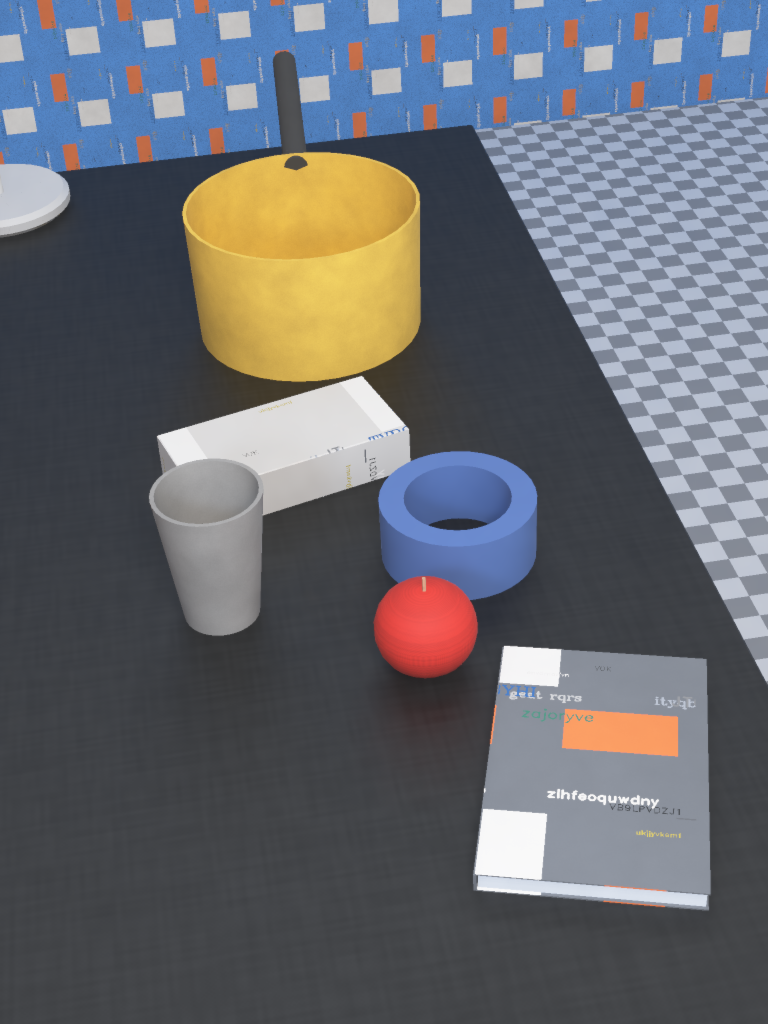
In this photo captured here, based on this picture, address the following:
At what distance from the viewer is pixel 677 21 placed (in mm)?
3683

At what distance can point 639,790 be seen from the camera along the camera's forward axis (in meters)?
0.96

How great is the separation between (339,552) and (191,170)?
0.67 m

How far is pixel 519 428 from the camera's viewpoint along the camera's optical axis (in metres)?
1.29

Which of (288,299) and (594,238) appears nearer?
(288,299)

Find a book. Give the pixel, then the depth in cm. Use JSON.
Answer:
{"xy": [598, 779], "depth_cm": 96.9}

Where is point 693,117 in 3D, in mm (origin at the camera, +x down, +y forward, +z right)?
(-913, 3759, 716)

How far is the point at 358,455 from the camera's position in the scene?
1.22 metres

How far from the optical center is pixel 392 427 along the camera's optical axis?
1.23 metres

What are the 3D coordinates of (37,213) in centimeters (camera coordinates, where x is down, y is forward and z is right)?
(-29.3, 159.3, -34.0)

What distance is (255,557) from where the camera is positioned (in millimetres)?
1082

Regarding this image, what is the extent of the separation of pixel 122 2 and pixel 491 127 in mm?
884

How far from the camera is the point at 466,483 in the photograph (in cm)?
118.1

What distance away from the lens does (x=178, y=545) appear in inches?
41.55

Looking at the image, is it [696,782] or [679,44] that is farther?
[679,44]

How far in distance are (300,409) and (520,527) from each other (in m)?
0.23

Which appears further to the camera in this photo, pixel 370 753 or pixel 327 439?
pixel 327 439

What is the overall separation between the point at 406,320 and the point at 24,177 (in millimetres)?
505

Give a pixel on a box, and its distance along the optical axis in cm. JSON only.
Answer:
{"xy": [301, 442], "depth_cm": 122.0}
